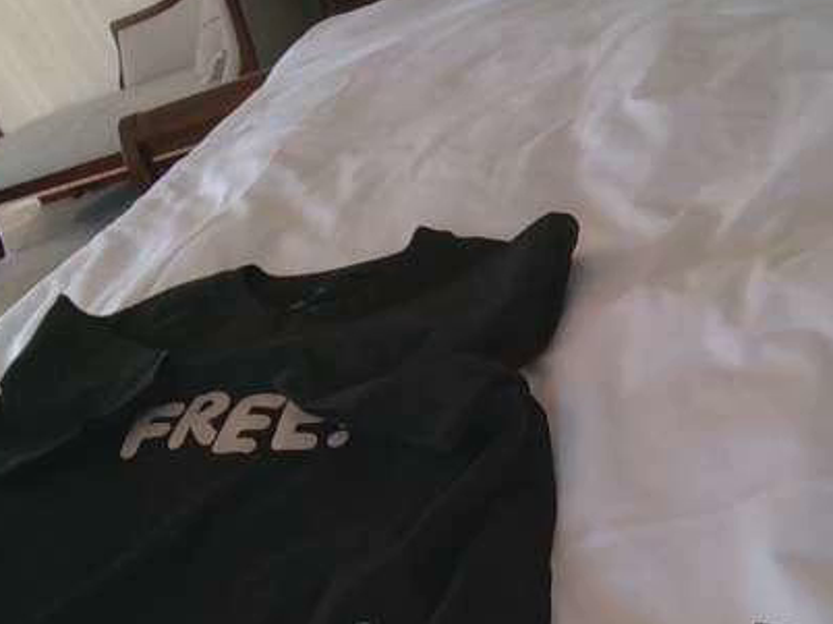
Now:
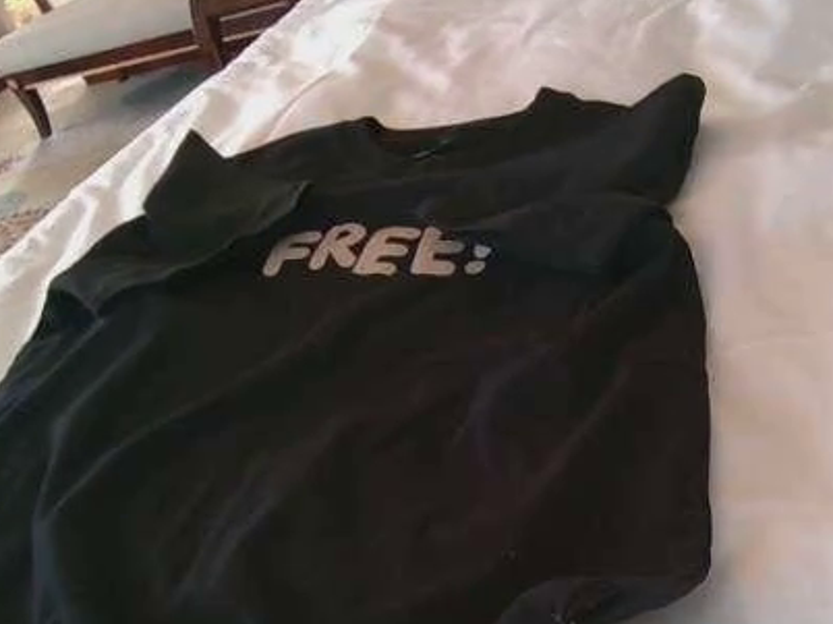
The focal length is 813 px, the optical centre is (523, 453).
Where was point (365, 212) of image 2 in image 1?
[230, 379]
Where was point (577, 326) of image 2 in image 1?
[422, 522]
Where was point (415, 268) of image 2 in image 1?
[276, 443]
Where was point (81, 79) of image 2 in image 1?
[35, 200]
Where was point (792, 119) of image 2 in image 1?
[666, 252]
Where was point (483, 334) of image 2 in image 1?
[335, 525]
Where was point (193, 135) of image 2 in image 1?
[62, 299]
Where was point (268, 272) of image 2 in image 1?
[125, 455]
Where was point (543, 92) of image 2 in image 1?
[420, 232]
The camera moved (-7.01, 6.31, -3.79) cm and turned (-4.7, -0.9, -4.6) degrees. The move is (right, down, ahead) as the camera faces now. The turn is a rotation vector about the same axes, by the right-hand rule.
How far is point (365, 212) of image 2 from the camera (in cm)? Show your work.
Match in image 1: (230, 379)
Lens distortion: small
With the camera's turn undone = (230, 379) rotated by (4.7, 0.9, 4.6) degrees = (250, 289)
Shift in x = 250 - 365 = -115 px
Pixels from centre = 250 - 523 = -273 px
Depth = (focal length · move right - pixels from centre · move ahead) / shift = (813 · (-7.01) - (-273) · (-3.79)) / (-115) = (-5699.13 - 1034.67) / (-115) = -6733.8 / (-115) = 58.6 cm
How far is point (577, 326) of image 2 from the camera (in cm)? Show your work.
Match in image 1: (422, 522)
Lens distortion: small
With the camera's turn undone = (422, 522) rotated by (4.7, 0.9, 4.6) degrees = (433, 447)
Shift in x = 433 - 577 = -144 px
Pixels from centre = 433 - 523 = -90 px
Depth = (focal length · move right - pixels from centre · move ahead) / shift = (813 · (-7.01) - (-90) · (-3.79)) / (-144) = (-5699.13 - 341.1) / (-144) = -6040.23 / (-144) = 41.9 cm
